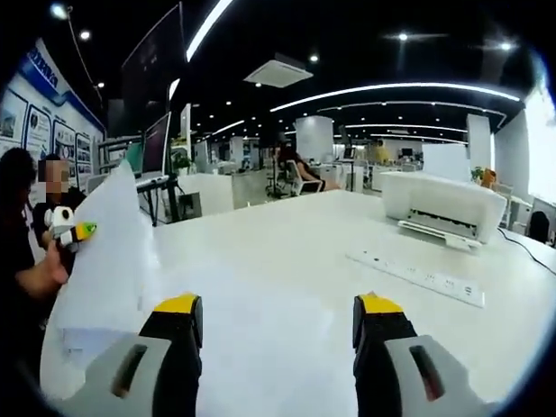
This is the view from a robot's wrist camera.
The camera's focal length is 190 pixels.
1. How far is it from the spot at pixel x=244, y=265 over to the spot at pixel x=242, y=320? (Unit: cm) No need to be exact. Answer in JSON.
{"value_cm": 13}
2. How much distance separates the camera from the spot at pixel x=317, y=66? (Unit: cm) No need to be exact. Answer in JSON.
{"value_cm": 290}
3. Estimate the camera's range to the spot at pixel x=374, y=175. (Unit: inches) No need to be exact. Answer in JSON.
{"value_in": 205}
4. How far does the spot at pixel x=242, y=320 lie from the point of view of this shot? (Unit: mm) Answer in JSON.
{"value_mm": 197}
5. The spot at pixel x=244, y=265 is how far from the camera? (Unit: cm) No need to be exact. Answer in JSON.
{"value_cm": 32}
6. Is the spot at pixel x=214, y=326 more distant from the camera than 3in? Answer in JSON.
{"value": true}
